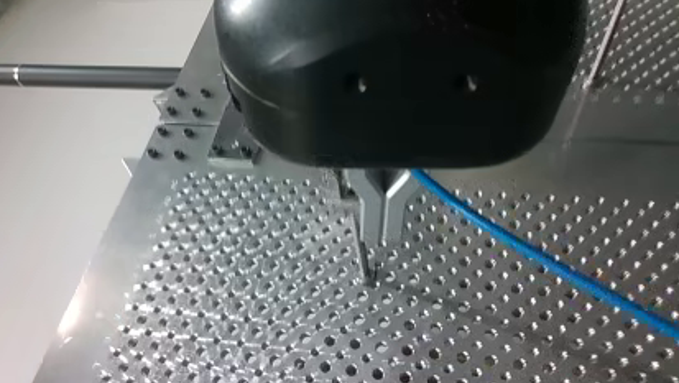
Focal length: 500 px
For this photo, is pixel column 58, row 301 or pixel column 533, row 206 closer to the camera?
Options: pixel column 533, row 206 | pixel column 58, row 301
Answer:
pixel column 533, row 206
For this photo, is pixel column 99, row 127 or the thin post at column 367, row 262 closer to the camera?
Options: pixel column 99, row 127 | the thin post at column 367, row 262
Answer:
the thin post at column 367, row 262
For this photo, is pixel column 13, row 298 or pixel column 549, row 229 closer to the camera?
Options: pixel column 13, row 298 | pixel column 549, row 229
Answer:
pixel column 549, row 229
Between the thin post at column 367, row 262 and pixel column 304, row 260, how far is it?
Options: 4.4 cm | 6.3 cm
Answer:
6.3 cm
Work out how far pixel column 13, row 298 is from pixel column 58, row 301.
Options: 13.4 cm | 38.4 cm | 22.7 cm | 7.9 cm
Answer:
13.4 cm
